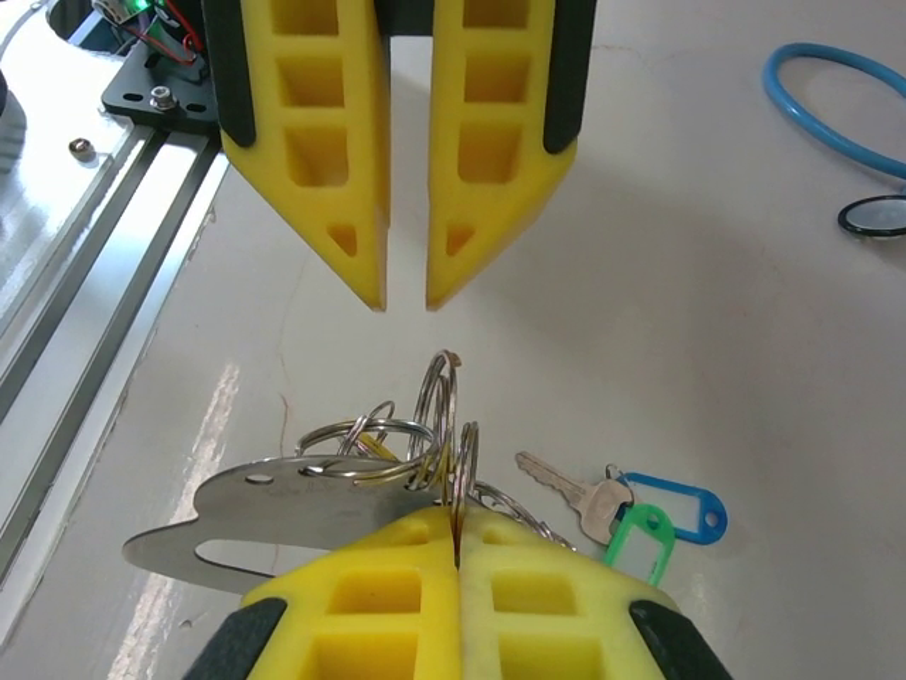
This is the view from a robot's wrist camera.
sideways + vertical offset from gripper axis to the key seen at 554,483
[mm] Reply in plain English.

It's 40 millimetres to the right and 81 millimetres down in the gripper's frame.

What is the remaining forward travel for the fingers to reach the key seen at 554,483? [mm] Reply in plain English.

Looks like 107 millimetres.

